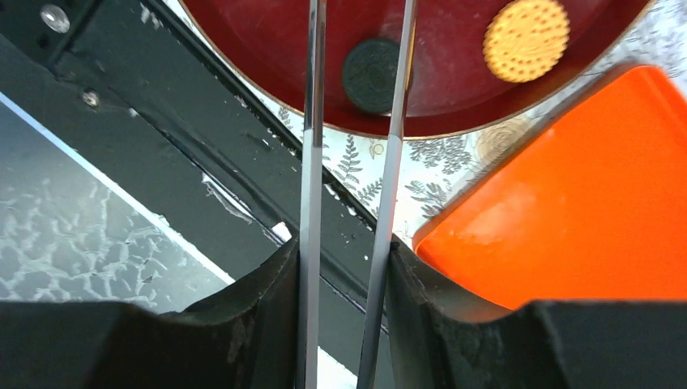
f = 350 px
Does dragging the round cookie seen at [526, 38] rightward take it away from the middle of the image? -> yes
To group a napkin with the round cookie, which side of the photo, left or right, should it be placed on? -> right
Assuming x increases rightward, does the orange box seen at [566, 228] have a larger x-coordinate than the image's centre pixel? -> yes
